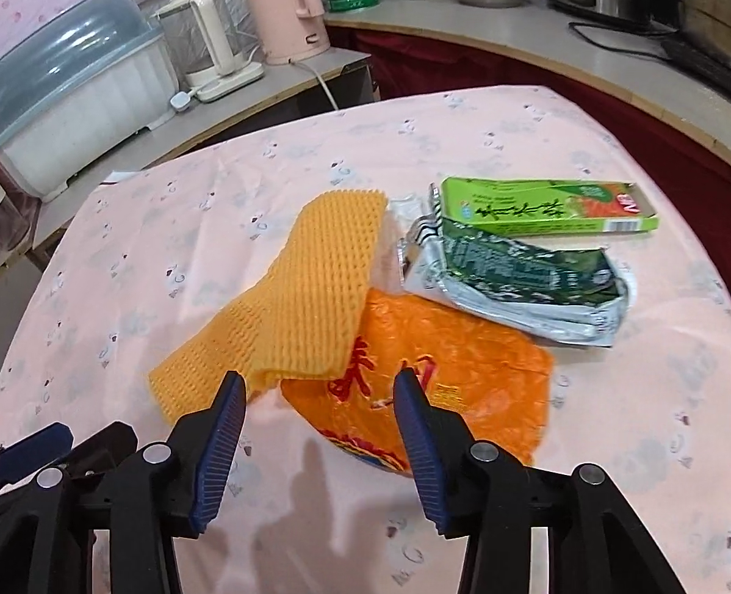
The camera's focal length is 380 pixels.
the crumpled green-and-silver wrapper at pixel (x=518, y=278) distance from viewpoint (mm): 197
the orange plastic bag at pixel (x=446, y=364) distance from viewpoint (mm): 174
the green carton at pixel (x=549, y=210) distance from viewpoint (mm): 226
